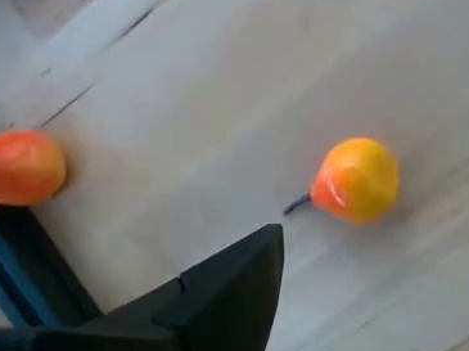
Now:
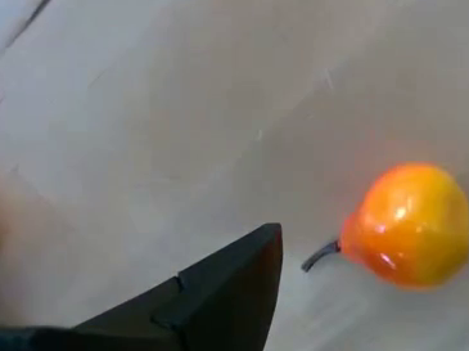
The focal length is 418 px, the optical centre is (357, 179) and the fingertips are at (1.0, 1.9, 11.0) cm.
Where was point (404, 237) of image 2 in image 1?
[350, 186]
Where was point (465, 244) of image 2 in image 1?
[392, 194]
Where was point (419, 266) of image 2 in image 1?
[360, 207]
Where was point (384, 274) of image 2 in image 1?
[336, 211]
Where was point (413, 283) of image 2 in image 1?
[354, 219]
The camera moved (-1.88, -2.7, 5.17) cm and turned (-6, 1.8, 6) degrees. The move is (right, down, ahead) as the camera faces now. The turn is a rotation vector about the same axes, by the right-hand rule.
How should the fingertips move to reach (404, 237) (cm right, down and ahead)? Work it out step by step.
In image 1: (350, 186)
Lens distortion: small
With the camera's turn undone = (350, 186) rotated by (6, -1.8, -6) degrees = (335, 144)
Shift in y = 144 − 237 = -93 px
Pixels from centre = 144 − 179 = -35 px
Depth = (focal length × move down − pixels from centre × move ahead) / shift = (418 × (-2.7) − (-35) × 5.17) / (-93) = (-1128.6 − (-180.95)) / (-93) = -947.65 / (-93) = 10.2 cm
Right of the camera = (x − centre x) × depth / focal length = (404 − 357) × 10.2 / 418 = 1.1 cm
Down from the camera = (y − centre y) × depth / focal length = (237 − 179) × 10.2 / 418 = 1.4 cm
Offset = (right, down, depth) − fingertips = (1.1, 1.4, 10.2) − (1.0, 1.9, 11.0) = (0.1, -0.5, -0.8) cm
Between the fingers? yes
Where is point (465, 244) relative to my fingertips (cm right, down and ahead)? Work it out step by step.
In image 1: (392, 194)
Lens distortion: small
With the camera's turn undone = (392, 194) rotated by (6, -1.8, -6) degrees = (378, 147)
Shift in y = 147 − 244 = -97 px
Pixels from centre = 147 − 179 = -32 px
Depth = (focal length × move down − pixels from centre × move ahead) / shift = (418 × (-2.7) − (-32) × 5.17) / (-97) = (-1128.6 − (-165.44)) / (-97) = -963.16 / (-97) = 9.9 cm
Right of the camera = (x − centre x) × depth / focal length = (465 − 357) × 9.9 / 418 = 2.6 cm
Down from the camera = (y − centre y) × depth / focal length = (244 − 179) × 9.9 / 418 = 1.5 cm
Offset = (right, down, depth) − fingertips = (2.6, 1.5, 9.9) − (1.0, 1.9, 11.0) = (1.6, -0.4, -1.1) cm
Between the fingers? yes
